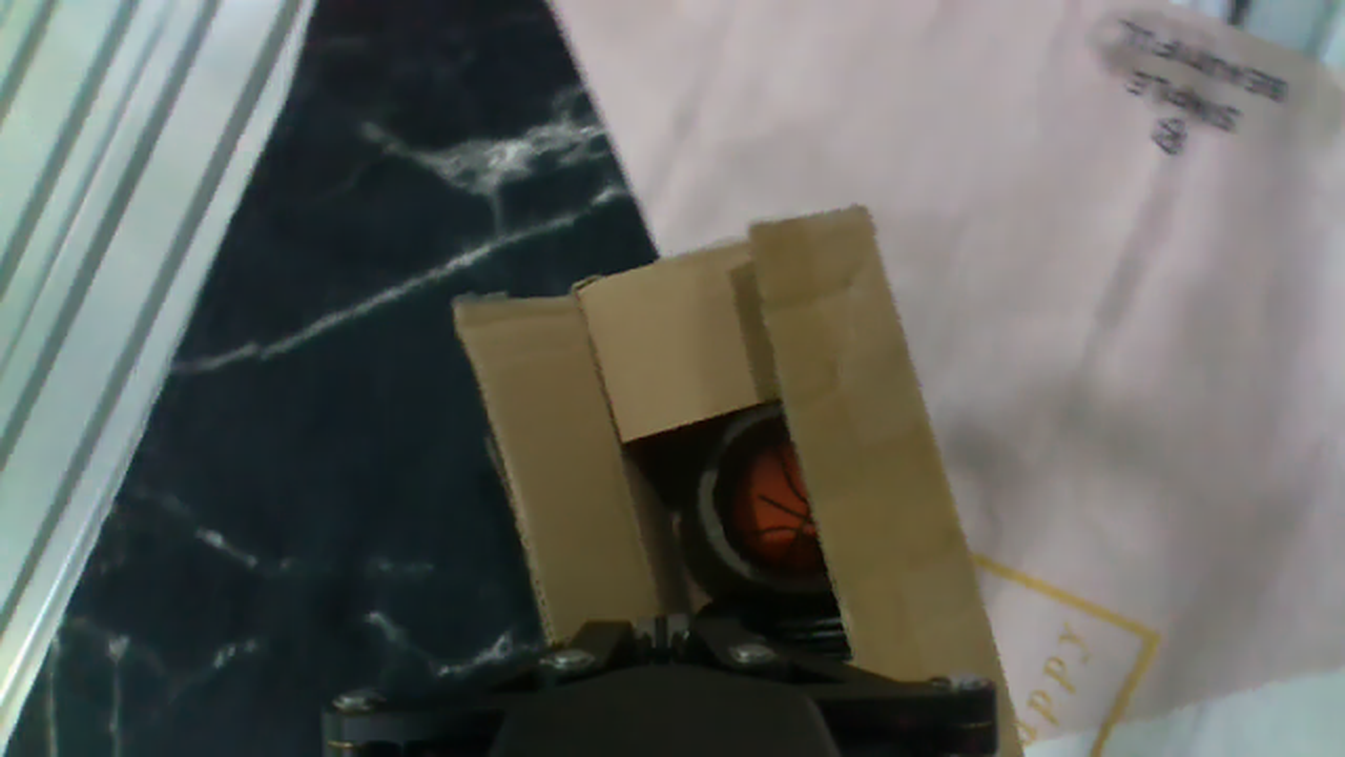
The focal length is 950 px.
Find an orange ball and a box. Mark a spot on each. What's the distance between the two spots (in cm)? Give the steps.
Orange ball: at (772, 514), depth ≈ 41.2 cm
Box: at (749, 326), depth ≈ 32.7 cm
Gap across the image ≈ 7.9 cm
Depth gap = 41.2 − 32.7 = 8.5 cm
Distance = √(gap across the image² + depth gap²) = √(7.9² + 8.5²) = 11.6 cm
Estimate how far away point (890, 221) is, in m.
0.47
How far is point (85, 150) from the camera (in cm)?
49.4
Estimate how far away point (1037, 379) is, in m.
0.46
